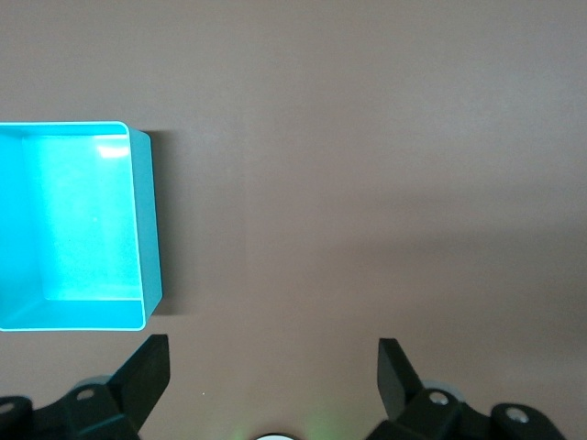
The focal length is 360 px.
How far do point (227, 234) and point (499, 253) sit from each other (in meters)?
0.492

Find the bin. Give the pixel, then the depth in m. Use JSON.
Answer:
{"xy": [78, 225], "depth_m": 0.633}

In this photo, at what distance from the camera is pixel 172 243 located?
0.638 meters

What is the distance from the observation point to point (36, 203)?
2.052 ft

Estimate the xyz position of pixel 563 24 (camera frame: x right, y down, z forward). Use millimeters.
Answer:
(434, -325, 575)

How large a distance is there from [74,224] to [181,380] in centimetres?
35.4

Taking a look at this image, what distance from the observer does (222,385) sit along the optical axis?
27.05 inches

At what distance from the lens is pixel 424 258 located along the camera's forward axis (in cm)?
64.3

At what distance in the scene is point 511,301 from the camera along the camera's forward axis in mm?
658

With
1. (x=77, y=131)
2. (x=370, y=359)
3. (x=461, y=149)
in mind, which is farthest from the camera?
(x=370, y=359)

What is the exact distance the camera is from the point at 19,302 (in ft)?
2.015

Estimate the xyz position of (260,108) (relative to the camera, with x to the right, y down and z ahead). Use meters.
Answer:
(-0.061, -0.194, 0.597)

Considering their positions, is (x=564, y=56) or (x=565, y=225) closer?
(x=564, y=56)

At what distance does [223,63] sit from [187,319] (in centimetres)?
45.8

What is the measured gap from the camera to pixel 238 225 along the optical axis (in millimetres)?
632

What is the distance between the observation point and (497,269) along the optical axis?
2.121 ft

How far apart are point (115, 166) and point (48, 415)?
58.9cm
